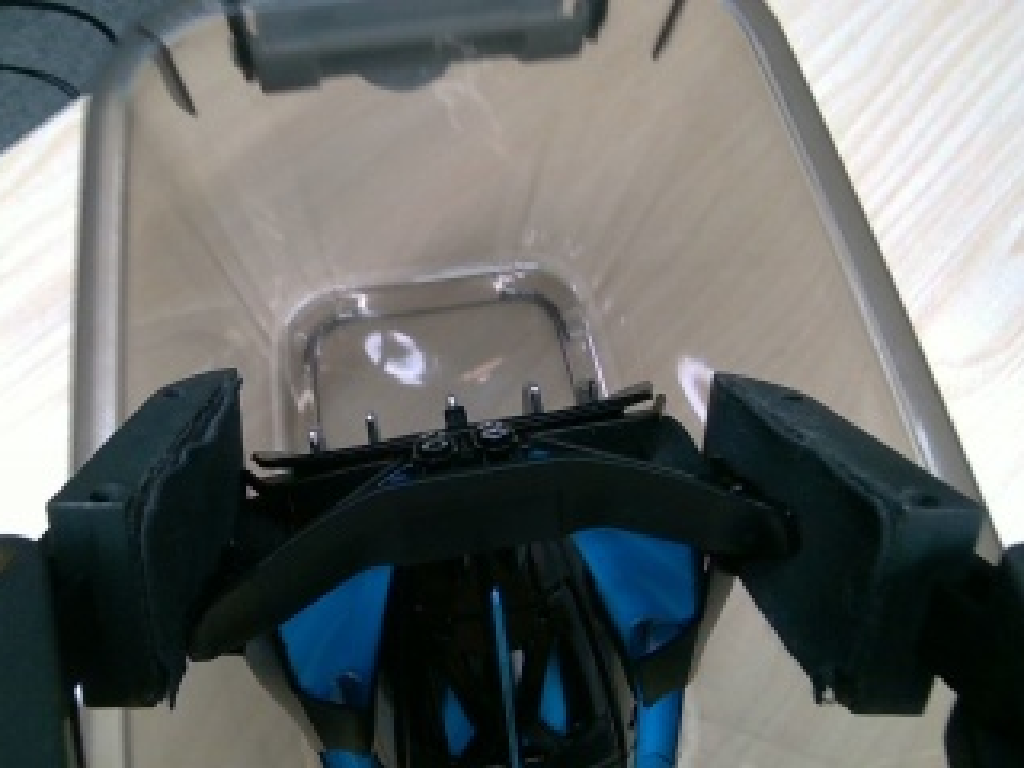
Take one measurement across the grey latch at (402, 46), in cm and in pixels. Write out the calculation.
Physical size ~ 9.5 cm
Edge pixels: (235, 46), (580, 46)
Apparent size = 580 - 235 = 345 px
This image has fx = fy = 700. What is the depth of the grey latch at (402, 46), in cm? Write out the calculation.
Distance = focal length * physical size / apparent size = 700 * 9.5 / 345 = 19.3 cm
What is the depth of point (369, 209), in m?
0.29
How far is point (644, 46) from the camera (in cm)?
19.1
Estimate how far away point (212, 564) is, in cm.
8.6
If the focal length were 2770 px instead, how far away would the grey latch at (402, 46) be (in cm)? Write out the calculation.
Distance = focal length * physical size / apparent size = 2770 * 9.5 / 345 = 76.3 cm
